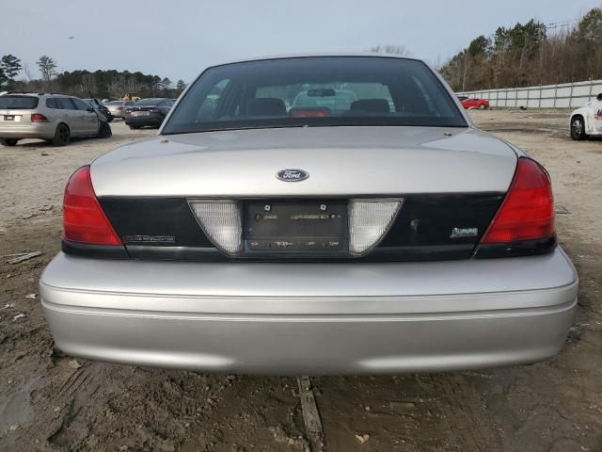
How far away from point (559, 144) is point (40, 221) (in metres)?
12.4

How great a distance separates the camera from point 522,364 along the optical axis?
163 cm

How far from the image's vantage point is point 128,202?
1652mm

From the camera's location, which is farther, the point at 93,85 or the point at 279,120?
the point at 93,85

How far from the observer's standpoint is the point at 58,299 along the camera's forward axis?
1.66m

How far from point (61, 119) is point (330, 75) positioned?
13730 mm

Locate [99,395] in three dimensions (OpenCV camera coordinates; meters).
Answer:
(-0.94, 0.78, 2.22)

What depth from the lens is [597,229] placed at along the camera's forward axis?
15.7 feet

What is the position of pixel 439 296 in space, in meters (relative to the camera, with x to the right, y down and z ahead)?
(0.43, 0.22, 1.50)

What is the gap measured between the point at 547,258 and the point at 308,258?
2.70ft

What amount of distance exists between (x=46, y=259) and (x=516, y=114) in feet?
122

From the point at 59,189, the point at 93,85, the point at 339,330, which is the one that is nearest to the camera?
the point at 339,330

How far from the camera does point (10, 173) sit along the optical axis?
9.07m

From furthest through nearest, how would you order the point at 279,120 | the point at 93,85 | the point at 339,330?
1. the point at 93,85
2. the point at 279,120
3. the point at 339,330

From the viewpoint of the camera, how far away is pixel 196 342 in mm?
1579

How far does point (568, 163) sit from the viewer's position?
9195 millimetres

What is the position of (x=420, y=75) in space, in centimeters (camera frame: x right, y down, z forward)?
(65, -82, 261)

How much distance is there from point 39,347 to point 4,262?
1.84 meters

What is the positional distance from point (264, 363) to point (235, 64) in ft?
6.32

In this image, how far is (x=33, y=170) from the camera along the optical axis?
937cm

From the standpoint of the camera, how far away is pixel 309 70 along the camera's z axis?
2.62 meters

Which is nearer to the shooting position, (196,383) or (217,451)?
(217,451)
